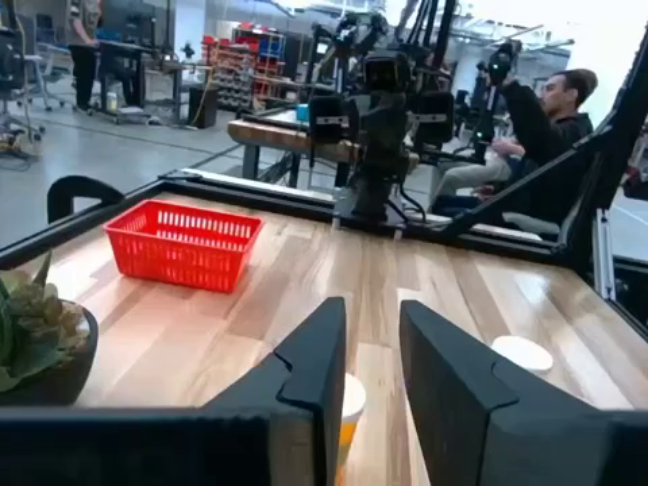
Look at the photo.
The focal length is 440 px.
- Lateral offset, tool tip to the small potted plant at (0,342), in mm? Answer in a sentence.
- The lateral offset of the small potted plant at (0,342) from the gripper fingertips is 187 millimeters left.
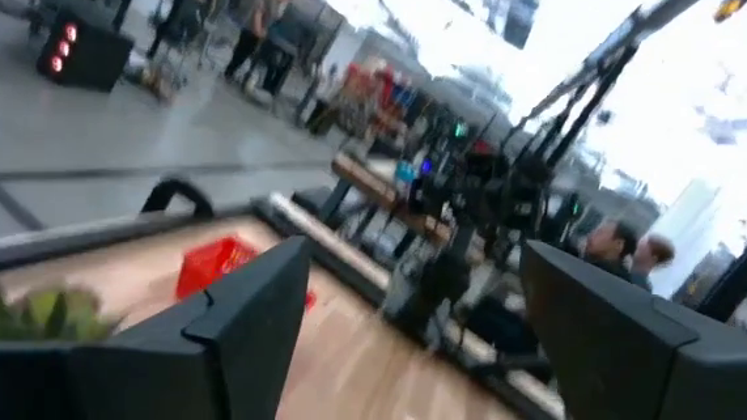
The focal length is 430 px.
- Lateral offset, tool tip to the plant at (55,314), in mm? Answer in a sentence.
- The lateral offset of the plant at (55,314) from the gripper fingertips is 213 millimeters left.
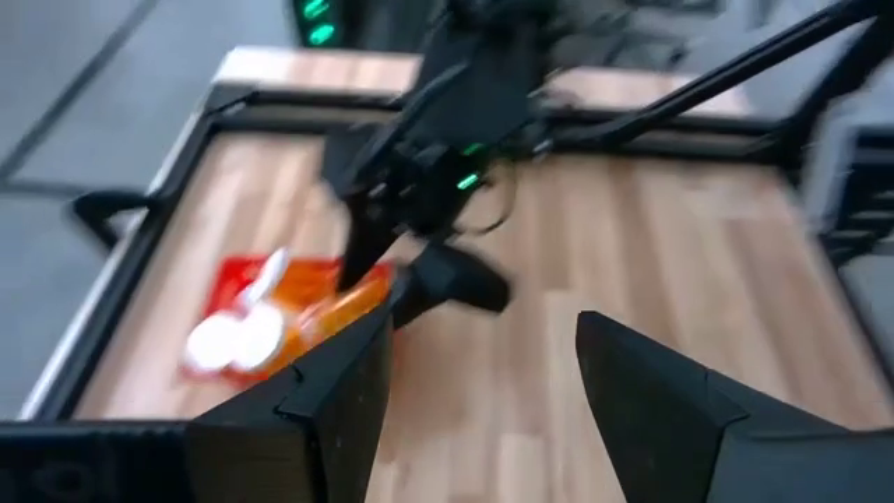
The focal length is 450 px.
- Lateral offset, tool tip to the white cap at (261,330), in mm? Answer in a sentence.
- The lateral offset of the white cap at (261,330) from the gripper fingertips is 152 millimeters left.
